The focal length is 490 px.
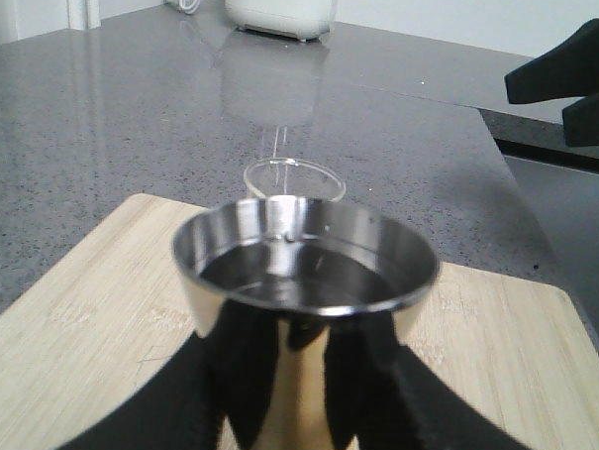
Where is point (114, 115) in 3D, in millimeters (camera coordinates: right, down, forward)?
(-180, -106, 471)

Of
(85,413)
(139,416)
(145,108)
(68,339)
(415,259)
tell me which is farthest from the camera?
(145,108)

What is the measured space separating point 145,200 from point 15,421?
16.1 centimetres

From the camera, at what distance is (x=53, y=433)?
17.4 centimetres

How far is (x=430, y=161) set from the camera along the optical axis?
50.1 cm

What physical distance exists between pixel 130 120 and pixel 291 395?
0.438 meters

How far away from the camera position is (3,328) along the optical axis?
0.685 feet

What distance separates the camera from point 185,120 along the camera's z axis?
49.0 centimetres

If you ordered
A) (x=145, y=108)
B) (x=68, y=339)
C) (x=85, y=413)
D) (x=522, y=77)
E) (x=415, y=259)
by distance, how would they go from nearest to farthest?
1. (x=415, y=259)
2. (x=85, y=413)
3. (x=68, y=339)
4. (x=522, y=77)
5. (x=145, y=108)

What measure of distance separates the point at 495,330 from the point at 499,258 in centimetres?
11.2

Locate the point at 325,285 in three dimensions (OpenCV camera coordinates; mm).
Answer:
(6, 14, 114)

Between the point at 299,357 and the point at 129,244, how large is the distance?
0.220 metres

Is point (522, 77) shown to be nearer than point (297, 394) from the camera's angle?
No

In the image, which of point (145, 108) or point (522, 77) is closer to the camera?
point (522, 77)

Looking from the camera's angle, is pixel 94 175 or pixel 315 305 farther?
pixel 94 175

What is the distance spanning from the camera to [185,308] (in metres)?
0.236

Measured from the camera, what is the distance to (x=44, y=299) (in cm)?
22.7

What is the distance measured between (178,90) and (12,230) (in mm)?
318

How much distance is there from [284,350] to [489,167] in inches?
19.49

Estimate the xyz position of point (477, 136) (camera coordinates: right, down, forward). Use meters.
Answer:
(0.218, -0.109, 0.599)

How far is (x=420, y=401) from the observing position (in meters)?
0.078

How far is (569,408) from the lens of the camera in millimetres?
221

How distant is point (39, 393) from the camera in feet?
0.610
